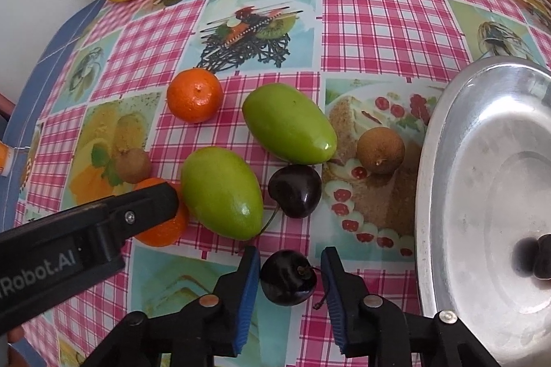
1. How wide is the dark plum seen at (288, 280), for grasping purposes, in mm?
26 mm.
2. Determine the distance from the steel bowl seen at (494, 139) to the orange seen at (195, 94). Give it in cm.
19.7 cm.
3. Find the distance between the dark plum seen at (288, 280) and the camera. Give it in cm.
11.1 cm.
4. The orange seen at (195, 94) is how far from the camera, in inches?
5.5 in.
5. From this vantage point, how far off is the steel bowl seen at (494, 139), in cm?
12.6 cm.
